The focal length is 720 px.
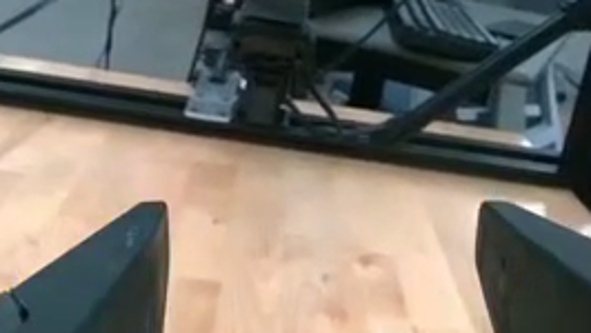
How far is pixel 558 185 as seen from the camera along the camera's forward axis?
832mm

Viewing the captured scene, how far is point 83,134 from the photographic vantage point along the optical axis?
2.441 ft

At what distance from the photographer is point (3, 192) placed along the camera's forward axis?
1.976 ft

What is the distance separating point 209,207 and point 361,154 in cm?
23.0

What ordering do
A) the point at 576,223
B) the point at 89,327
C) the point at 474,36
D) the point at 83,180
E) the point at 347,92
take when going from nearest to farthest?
the point at 89,327
the point at 83,180
the point at 576,223
the point at 474,36
the point at 347,92

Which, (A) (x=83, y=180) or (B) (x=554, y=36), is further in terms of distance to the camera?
(B) (x=554, y=36)

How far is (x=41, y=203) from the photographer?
23.57 inches

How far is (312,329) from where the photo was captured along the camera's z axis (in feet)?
1.67

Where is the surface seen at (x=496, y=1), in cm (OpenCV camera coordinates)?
(53.7, -44.6, 192.6)

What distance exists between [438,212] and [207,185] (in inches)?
8.97

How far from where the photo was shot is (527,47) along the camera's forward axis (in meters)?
0.77

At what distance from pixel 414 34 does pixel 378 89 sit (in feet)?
0.37

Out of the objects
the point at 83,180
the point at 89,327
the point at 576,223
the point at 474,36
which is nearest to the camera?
the point at 89,327

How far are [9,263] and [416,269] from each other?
1.045 ft

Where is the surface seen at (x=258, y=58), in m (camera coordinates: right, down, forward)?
(-0.041, -0.119, 0.782)

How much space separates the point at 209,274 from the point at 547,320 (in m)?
0.47

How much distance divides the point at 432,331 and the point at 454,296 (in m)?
0.06

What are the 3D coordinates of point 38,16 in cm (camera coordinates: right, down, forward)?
(-149.2, -87.0, 403.9)

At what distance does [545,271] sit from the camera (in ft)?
0.29

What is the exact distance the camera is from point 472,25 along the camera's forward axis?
3.671 feet

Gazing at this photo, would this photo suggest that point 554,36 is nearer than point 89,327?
No

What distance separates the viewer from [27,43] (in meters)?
3.58

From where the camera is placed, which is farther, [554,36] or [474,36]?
[474,36]
